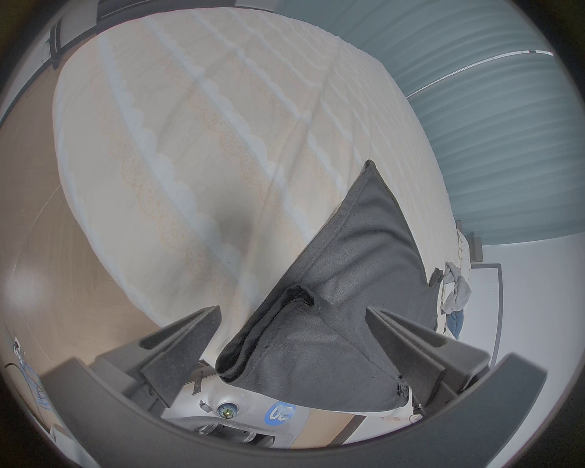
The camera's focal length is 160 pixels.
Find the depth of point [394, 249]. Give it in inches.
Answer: Approx. 9.2 in
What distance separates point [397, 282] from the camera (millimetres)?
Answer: Approx. 234 mm
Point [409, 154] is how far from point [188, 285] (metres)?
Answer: Approx. 0.591 m
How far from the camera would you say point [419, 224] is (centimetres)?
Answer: Approx. 33.5 cm
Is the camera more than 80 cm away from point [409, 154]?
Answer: Nope
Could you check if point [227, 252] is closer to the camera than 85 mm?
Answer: Nope
